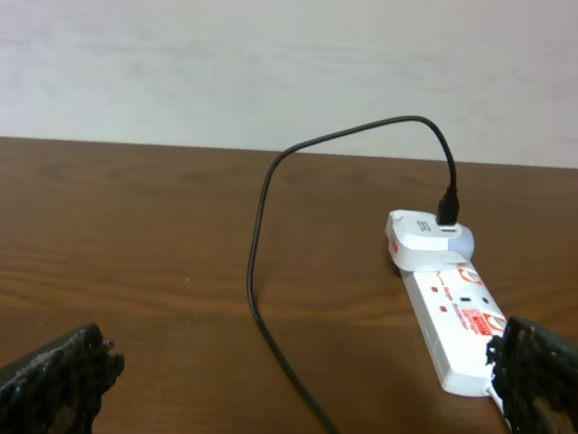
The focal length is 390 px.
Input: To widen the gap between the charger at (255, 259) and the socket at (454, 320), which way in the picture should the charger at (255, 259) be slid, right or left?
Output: left
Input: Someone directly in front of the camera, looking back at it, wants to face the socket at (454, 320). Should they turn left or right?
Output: left
